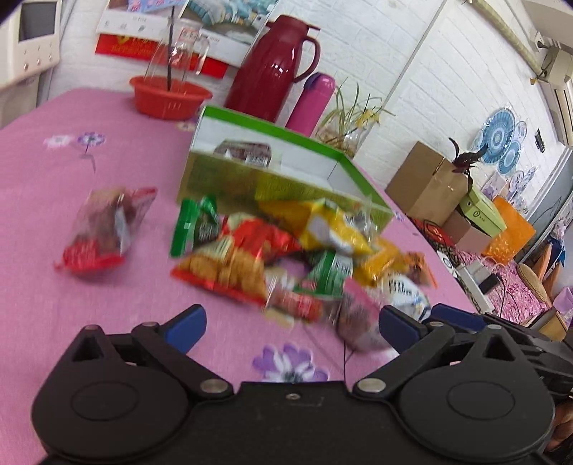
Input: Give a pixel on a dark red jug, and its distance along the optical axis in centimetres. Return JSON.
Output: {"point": [276, 68], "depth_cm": 49.1}
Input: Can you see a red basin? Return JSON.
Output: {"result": true}
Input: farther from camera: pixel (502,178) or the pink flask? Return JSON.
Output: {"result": "pixel (502,178)"}
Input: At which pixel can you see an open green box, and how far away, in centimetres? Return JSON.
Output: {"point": [279, 179], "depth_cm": 27.8}
